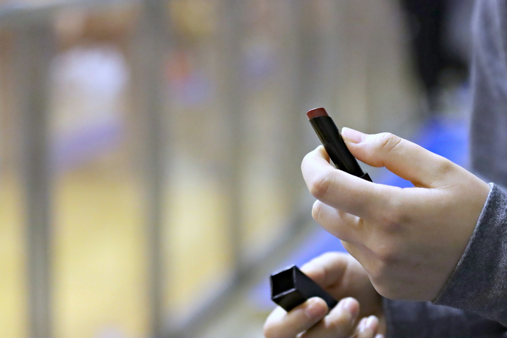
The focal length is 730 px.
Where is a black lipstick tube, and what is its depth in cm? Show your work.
Pixel: (334, 143)
Endpoints: (311, 109), (369, 181)
Size in pixels = √((369 − 311)² + (181 − 109)²) = 92 px
Physical size ≈ 4.7 cm
Distance = focal length × physical size / size in pixels = 730 × 4.7 / 92 = 37.3 cm
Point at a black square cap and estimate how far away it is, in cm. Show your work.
Pixel: (296, 289)
Endpoints: (270, 282), (337, 302)
Size in pixels = √((337 − 270)² + (302 − 282)²) = 70 px
Physical size ≈ 4.1 cm
Distance = focal length × physical size / size in pixels = 730 × 4.1 / 70 = 42.8 cm
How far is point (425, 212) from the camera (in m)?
0.344
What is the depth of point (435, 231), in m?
0.346
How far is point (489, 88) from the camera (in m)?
0.521
